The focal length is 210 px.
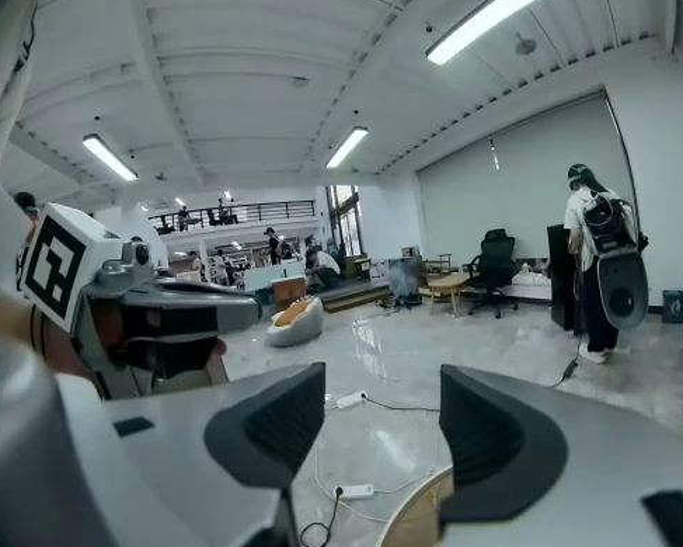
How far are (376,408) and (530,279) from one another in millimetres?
2705

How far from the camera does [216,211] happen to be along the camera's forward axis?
951.3cm

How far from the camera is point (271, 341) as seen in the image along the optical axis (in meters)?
2.865

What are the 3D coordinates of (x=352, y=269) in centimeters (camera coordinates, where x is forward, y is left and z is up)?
(627.6, -32.6, 10.1)

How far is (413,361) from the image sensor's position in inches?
72.79

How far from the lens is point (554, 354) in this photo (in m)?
1.187

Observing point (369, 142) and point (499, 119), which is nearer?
point (499, 119)

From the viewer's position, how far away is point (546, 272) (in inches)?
82.22

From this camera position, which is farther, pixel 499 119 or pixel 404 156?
pixel 404 156

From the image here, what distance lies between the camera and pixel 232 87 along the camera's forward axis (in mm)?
1702

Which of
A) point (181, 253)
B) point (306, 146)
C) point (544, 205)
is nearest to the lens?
point (544, 205)

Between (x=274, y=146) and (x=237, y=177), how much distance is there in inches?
52.03

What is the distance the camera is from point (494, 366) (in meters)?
1.383

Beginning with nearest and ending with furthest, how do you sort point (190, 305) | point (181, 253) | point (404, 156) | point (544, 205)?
point (190, 305) < point (544, 205) < point (404, 156) < point (181, 253)

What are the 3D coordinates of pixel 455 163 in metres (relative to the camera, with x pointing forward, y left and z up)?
(3.248, -2.035, 2.041)

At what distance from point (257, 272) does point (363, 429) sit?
149.94 inches

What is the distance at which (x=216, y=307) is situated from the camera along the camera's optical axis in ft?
0.572

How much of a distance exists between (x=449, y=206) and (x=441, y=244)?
2.574 feet

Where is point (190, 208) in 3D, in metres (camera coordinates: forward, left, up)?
(8.958, 7.216, 2.944)

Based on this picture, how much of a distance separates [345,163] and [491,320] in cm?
399.0

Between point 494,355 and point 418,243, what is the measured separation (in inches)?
122.12

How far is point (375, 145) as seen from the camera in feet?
11.437

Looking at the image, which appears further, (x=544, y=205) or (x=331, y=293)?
(x=331, y=293)
